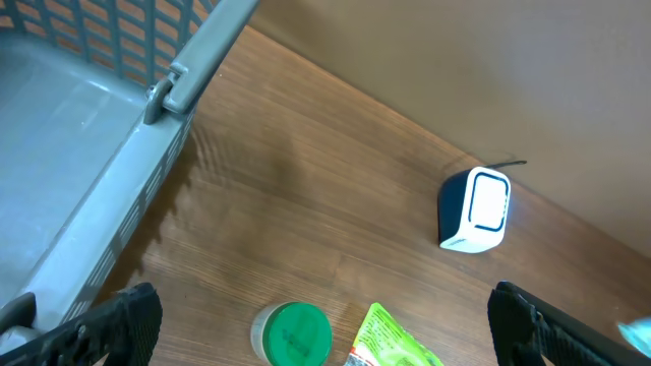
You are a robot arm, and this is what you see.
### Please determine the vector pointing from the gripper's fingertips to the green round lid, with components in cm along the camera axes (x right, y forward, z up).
(-2.7, 22.4, -11.4)

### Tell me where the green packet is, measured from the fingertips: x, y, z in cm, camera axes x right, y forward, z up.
(7.5, 31.9, -17.1)

